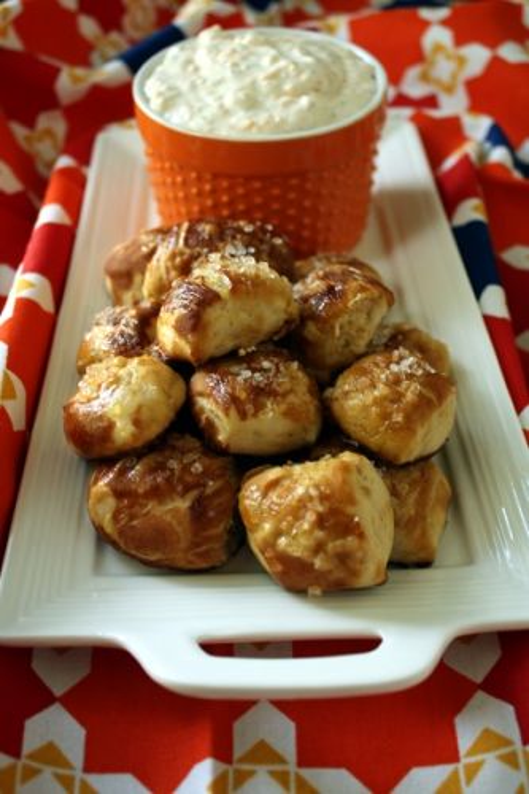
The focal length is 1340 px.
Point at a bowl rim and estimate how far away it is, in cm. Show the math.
Position in the image: (275, 135)
Edge pixels: (132, 97), (386, 84)
Span in the image = √((386 − 132)² + (97 − 84)²) = 254 px
True span ≈ 10.3 cm
Distance from the camera = focal length × true span ÷ span in the image = 1340 × 10.3 ÷ 254 = 54.3 cm
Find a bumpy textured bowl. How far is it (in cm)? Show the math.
Position in the image: (267, 169)
Edge pixels: (146, 159), (372, 175)
Span in the image = √((372 − 146)² + (175 − 159)²) = 227 px
True span ≈ 8.9 cm
Distance from the camera = focal length × true span ÷ span in the image = 1340 × 8.9 ÷ 227 = 52.5 cm
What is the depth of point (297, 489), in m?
0.398
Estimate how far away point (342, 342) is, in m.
0.442
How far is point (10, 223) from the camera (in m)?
0.559
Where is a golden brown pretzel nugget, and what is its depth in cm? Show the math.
Position in the image: (320, 523)
Edge pixels: (239, 502), (391, 542)
Span in the image = √((391 − 239)² + (542 − 502)²) = 157 px
True span ≈ 4.7 cm
Distance from the camera = focal length × true span ÷ span in the image = 1340 × 4.7 ÷ 157 = 40.1 cm
